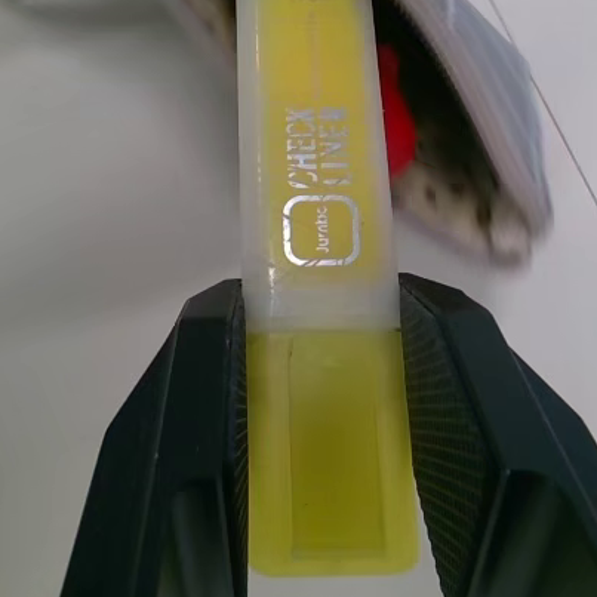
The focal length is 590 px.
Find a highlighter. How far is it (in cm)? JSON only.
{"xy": [317, 166], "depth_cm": 9.6}
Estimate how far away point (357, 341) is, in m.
0.088
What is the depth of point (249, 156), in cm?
9.8
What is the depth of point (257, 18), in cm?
10.5
